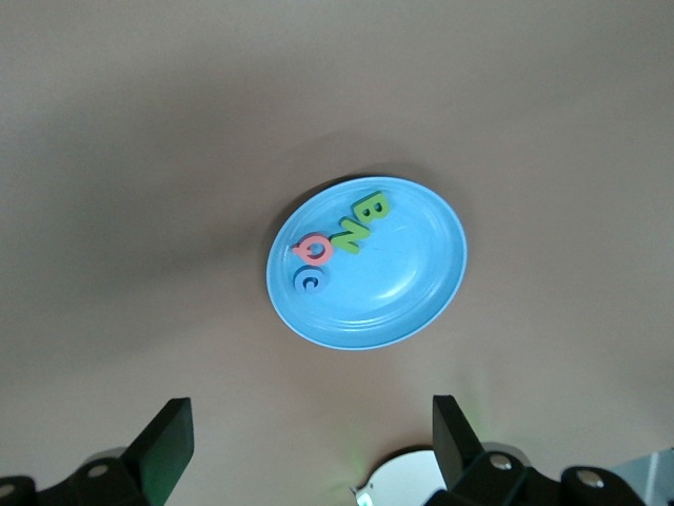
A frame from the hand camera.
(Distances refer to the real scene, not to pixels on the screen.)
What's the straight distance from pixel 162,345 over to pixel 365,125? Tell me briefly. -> It's about 31.0 centimetres.
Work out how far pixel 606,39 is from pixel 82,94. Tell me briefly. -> Roughly 42.5 centimetres in a straight line.
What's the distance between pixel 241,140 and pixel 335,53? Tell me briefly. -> approx 10.3 centimetres
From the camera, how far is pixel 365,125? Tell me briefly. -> 34.8 centimetres.
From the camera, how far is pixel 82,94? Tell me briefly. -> Its depth is about 30.5 centimetres.
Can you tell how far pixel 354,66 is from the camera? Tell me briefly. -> Maybe 32.4 centimetres.
